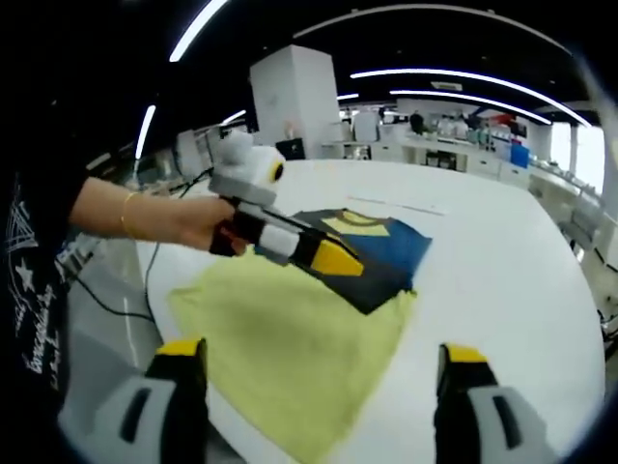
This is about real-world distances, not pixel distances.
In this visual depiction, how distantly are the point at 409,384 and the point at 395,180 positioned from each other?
0.698 metres

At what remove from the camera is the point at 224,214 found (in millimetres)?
185

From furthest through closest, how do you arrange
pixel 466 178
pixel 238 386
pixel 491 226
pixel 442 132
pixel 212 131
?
1. pixel 212 131
2. pixel 442 132
3. pixel 466 178
4. pixel 491 226
5. pixel 238 386

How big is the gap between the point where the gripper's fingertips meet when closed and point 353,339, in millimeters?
103

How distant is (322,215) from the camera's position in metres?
0.500

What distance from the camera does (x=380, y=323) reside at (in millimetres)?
226

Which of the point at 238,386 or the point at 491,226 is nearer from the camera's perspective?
the point at 238,386

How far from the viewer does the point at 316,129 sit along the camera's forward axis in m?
2.834

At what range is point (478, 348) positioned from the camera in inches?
6.28

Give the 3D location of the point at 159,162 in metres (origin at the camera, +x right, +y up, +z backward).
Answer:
(-4.406, 2.375, -3.961)

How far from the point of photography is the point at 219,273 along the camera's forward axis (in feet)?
1.183

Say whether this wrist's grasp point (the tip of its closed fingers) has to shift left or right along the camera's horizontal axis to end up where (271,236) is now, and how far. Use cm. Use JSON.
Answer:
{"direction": "left", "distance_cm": 5.4}

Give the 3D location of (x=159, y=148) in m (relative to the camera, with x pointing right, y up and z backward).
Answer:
(-4.406, 2.776, -3.809)

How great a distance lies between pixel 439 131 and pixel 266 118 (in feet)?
14.901

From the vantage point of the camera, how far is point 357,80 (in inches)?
169.64

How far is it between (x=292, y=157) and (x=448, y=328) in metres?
2.953

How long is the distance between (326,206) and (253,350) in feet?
1.408

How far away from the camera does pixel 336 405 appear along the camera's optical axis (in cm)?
15.1

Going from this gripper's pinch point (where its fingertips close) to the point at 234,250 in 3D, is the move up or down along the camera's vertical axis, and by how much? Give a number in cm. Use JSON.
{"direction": "up", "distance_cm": 5.3}

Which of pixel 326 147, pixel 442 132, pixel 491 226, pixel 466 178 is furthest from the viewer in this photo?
pixel 442 132

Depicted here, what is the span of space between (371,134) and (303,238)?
261.3cm

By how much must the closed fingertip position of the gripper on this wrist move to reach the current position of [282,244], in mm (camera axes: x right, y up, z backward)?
(-44, 59, -53)

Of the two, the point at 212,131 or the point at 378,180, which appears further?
the point at 212,131

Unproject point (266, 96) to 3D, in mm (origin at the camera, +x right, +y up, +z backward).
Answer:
(-912, 2621, -2686)

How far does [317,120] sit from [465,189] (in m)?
2.970

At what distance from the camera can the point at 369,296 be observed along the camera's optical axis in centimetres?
26.3

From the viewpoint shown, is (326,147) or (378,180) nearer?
(378,180)
